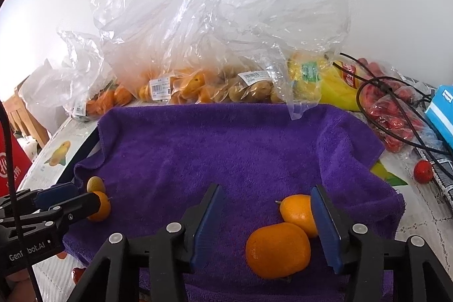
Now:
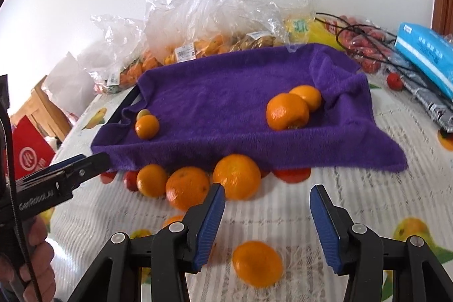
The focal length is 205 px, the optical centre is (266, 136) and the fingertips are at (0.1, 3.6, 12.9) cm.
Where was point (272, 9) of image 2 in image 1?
[274, 56]
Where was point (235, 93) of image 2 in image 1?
[210, 174]
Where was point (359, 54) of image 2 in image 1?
[384, 127]
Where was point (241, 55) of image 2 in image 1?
[225, 111]
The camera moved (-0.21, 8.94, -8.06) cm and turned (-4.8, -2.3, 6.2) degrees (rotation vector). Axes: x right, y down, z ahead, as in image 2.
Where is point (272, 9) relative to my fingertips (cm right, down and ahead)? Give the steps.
In image 1: (274, 56)
Lens distortion: too large to triangulate
Estimated depth ≈ 24.1 cm
Right of the camera ≈ 0.8 cm
Down from the camera ≈ -17.3 cm
From the fingertips = (right, down, depth) - fingertips = (0.8, -17.3, 24.1) - (0.1, 3.6, 12.9) = (0.7, -20.9, 11.2) cm
Between the fingers? no
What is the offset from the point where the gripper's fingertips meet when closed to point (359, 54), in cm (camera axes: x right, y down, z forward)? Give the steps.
In image 1: (384, 127)
Lens distortion: too large to triangulate
Estimated depth ≈ 27.1 cm
Right of the camera ≈ 14.2 cm
Down from the camera ≈ -12.5 cm
From the fingertips = (right, down, depth) - fingertips = (14.2, -12.5, 27.1) - (0.1, 3.6, 12.9) = (14.1, -16.1, 14.2) cm
Between the fingers? no
